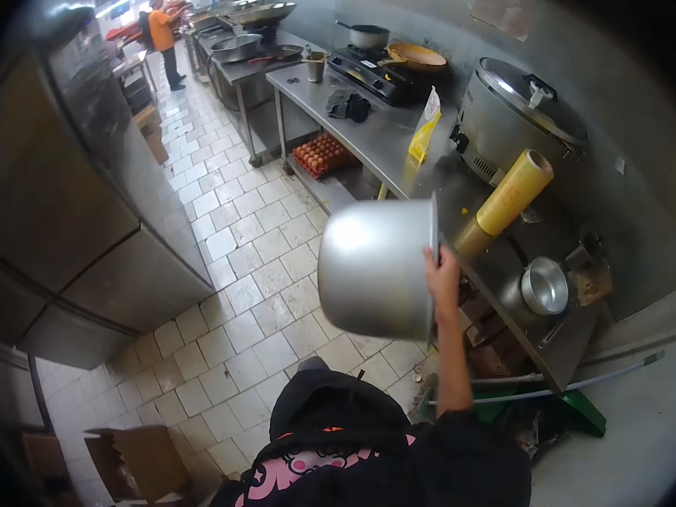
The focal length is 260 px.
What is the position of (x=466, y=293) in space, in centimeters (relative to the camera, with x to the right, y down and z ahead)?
(58.6, 18.5, 108.0)

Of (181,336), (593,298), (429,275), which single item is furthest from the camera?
(181,336)

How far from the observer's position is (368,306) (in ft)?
1.562

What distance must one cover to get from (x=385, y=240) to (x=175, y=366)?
5.099 ft

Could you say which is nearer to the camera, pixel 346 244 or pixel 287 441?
pixel 287 441

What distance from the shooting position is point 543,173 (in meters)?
0.494

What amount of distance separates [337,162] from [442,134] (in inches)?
30.74

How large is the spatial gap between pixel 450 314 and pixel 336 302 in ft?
0.733

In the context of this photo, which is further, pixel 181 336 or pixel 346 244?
pixel 181 336

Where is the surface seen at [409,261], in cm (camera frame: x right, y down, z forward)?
(12.3, 1.5, 44.0)

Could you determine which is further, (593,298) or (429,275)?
(593,298)

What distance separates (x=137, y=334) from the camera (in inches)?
51.50

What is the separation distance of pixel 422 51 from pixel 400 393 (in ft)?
6.146

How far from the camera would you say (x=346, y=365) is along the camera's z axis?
4.359ft

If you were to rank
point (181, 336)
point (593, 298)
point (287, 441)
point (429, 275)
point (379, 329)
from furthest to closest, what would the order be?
1. point (181, 336)
2. point (593, 298)
3. point (379, 329)
4. point (429, 275)
5. point (287, 441)

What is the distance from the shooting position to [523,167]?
52.1 centimetres

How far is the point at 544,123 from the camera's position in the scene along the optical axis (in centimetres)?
49.5

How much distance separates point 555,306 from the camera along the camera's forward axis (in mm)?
597

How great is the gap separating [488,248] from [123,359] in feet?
7.333

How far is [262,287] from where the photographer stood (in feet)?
5.050

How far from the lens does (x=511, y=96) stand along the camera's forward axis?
519 mm

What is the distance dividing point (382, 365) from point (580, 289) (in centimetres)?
107.1

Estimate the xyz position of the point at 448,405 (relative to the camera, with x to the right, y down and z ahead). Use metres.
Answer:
(0.174, 0.247, 0.339)
